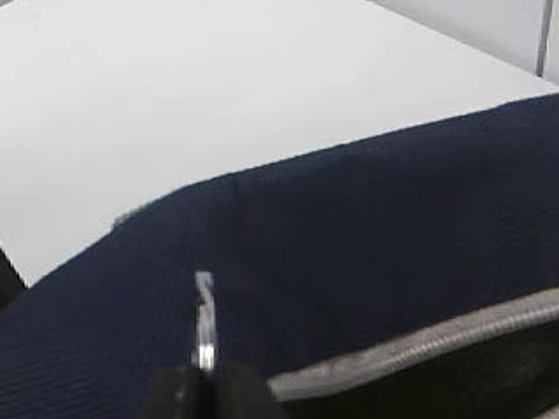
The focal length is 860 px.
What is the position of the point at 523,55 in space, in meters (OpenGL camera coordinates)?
(0.163, 0.103, -0.602)

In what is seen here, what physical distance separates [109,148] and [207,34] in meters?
0.15

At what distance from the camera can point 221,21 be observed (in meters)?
0.70

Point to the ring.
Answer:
(205, 316)

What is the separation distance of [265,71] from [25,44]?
0.22 m

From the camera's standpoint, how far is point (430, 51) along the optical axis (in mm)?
632

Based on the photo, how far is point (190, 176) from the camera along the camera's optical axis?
56.2 cm

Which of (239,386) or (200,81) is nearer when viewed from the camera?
(239,386)

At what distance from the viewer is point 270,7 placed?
70.8 centimetres

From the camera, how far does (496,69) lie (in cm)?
60.5

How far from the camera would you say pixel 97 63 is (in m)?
0.68

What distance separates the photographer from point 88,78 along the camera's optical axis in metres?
0.67

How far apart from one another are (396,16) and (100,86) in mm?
233

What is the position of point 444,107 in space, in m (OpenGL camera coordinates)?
(0.108, 0.067, -0.582)

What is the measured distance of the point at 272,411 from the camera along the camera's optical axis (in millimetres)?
100

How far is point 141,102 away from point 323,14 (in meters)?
0.17

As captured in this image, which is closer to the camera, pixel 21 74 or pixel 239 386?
pixel 239 386
